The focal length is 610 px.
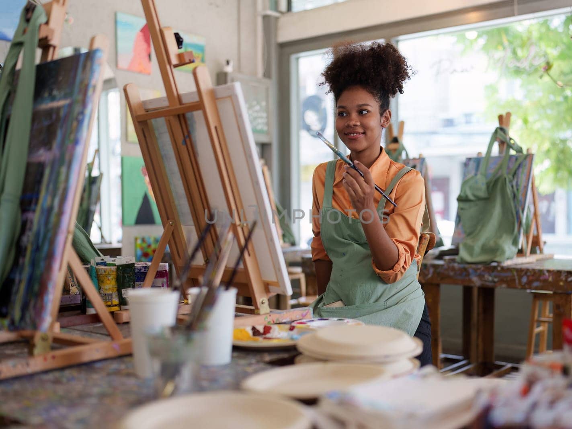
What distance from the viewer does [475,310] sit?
374cm

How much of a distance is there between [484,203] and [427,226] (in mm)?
1435

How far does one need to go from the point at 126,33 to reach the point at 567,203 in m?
3.38

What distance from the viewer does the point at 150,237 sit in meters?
4.67

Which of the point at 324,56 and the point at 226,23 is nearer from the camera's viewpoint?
the point at 324,56

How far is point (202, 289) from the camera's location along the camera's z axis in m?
1.06

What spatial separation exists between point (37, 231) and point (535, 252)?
3.15 m

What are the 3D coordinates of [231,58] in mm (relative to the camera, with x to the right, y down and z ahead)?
(-479, -1372, 5403)

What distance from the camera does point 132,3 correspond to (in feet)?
15.1

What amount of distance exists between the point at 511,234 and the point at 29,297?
2.70 metres

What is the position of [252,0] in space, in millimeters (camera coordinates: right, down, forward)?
(-306, -1943, 5592)

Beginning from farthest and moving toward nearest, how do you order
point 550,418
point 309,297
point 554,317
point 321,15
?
point 321,15
point 309,297
point 554,317
point 550,418

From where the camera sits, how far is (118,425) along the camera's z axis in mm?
777

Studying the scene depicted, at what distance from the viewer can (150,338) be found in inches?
35.5

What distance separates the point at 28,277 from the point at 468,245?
2.60 metres

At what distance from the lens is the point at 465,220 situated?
11.3ft

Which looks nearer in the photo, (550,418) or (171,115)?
(550,418)

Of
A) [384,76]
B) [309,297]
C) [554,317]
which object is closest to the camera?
[384,76]

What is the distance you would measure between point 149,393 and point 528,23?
4235mm

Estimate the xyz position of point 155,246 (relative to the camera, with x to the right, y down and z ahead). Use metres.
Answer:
(-0.97, 0.24, 4.61)

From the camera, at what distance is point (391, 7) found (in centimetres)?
491

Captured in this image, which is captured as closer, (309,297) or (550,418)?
(550,418)

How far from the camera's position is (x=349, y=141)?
1.90 metres
